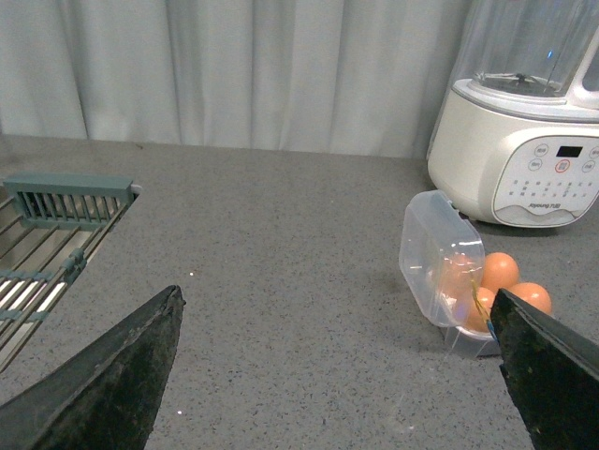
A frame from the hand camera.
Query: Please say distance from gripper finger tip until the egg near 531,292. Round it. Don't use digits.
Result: Thirty-one centimetres
